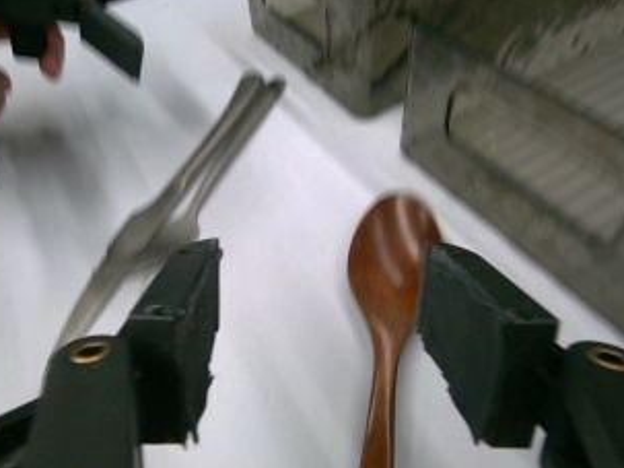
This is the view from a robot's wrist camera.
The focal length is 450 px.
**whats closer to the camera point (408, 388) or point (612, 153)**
Point (612, 153)

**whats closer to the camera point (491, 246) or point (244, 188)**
Point (491, 246)

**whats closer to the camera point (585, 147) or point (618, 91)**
Point (585, 147)

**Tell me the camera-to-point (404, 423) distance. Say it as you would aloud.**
Seventeen centimetres

